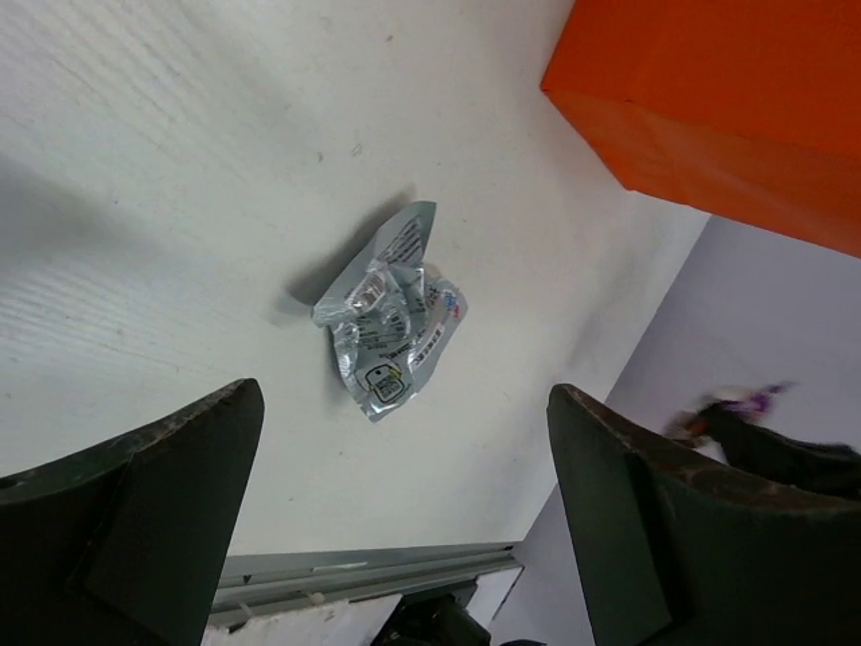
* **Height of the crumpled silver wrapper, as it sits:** 0.029 meters
